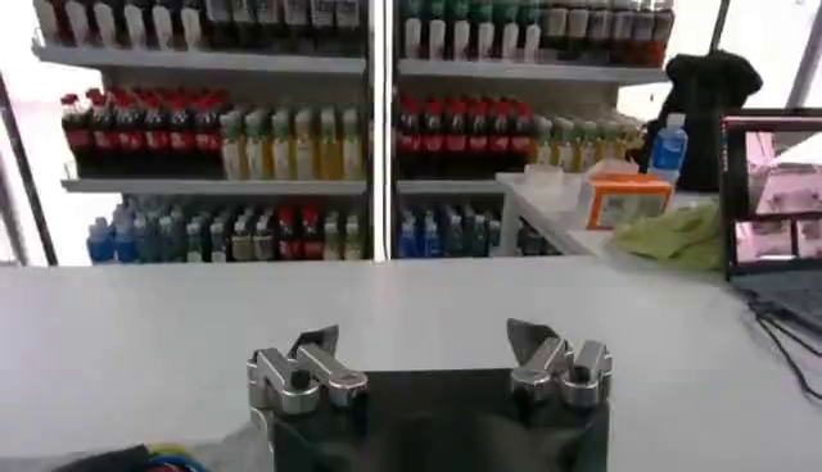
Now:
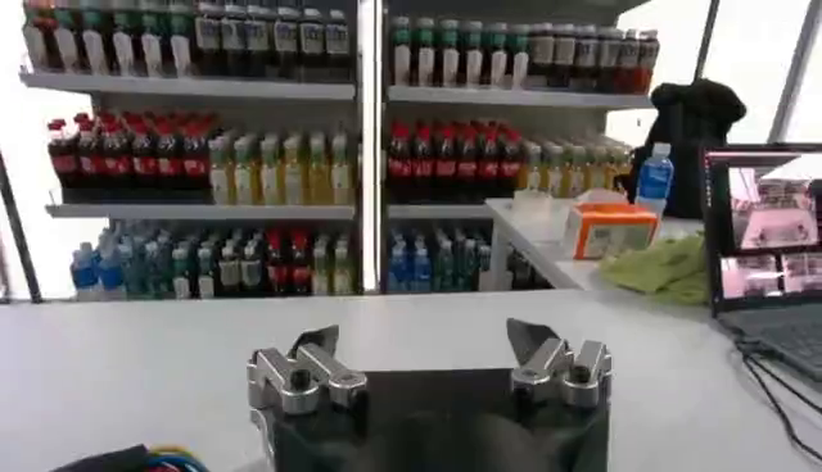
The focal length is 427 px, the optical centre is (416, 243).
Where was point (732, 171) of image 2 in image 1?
[749, 135]
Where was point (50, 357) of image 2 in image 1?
[83, 312]
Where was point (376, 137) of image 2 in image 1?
[387, 112]
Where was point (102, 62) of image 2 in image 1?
[112, 35]
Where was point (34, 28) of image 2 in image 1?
[45, 2]
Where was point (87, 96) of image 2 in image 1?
[98, 72]
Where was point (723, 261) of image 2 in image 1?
[738, 226]
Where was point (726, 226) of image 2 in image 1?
[741, 192]
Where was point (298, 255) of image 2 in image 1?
[310, 231]
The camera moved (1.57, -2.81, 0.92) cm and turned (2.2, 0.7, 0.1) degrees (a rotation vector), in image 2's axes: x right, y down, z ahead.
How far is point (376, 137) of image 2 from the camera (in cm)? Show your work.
Same point in image 1: (387, 112)
Lens distortion: small
With the camera's turn undone = (387, 112) rotated by (-2.2, -0.7, -0.1) degrees = (382, 130)
Disparity in y = 130 - 137 = -7 px, too small to triangulate
Estimated depth: about 115.9 cm
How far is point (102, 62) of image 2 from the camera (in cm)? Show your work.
Same point in image 1: (112, 35)
Lens distortion: small
With the camera's turn undone = (112, 35) rotated by (-2.2, -0.7, -0.1) degrees = (109, 54)
Disparity in y = 54 - 62 = -8 px, too small to triangulate
Estimated depth: about 116.9 cm
